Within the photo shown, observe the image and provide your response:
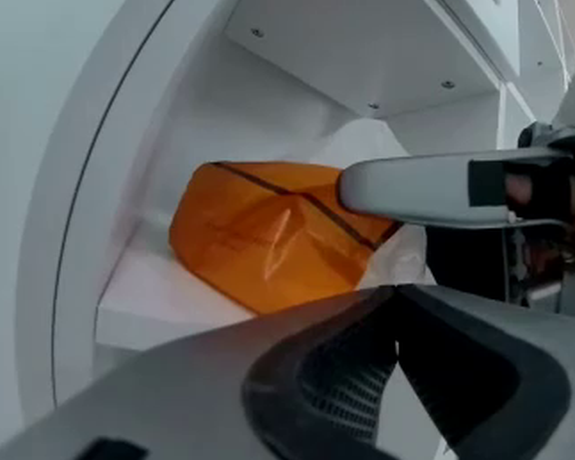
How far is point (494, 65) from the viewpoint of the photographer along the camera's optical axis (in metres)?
0.177

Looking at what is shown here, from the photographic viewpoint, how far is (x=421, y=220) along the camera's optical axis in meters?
0.095

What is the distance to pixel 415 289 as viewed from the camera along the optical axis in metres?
0.102

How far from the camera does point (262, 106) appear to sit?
13.48 inches

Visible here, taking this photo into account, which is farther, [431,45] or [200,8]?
[431,45]

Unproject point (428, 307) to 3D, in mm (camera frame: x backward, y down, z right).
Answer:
(-87, 30, 47)

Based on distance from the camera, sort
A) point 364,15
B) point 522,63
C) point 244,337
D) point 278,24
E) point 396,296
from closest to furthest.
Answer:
point 244,337 < point 396,296 < point 364,15 < point 278,24 < point 522,63

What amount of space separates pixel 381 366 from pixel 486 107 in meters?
0.272

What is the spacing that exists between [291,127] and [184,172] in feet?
0.490

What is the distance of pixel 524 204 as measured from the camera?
0.082 metres

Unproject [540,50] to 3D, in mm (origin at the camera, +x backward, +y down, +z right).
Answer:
(-341, -402, 566)

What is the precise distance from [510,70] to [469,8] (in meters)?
0.096

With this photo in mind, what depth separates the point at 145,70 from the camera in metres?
0.090

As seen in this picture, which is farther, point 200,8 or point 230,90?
point 230,90

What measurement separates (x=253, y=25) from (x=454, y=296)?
0.308m

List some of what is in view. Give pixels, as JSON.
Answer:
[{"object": "orange pack", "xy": [266, 230]}]

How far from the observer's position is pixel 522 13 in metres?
0.282

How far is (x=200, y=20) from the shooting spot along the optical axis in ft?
0.303
